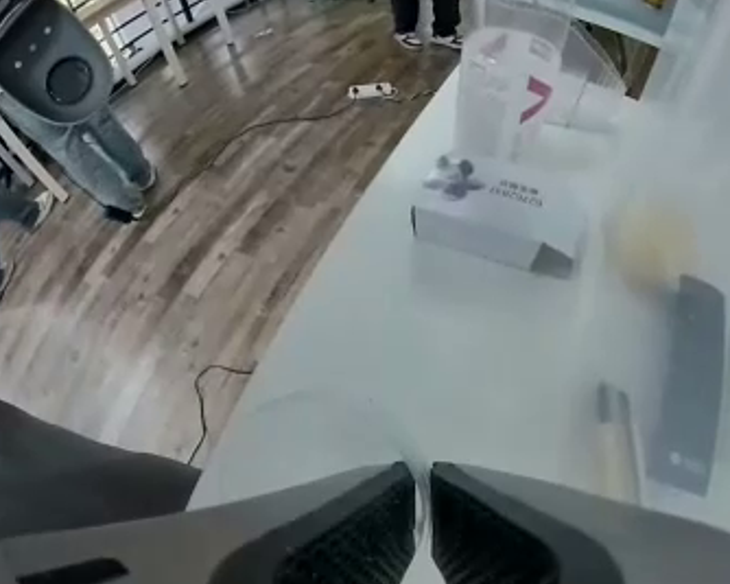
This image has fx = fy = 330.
Prompt: Point to a white box, then give the depth in cm.
Response: <499, 222>, 19.8 centimeters

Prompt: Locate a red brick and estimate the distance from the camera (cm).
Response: I can't spot any red brick.

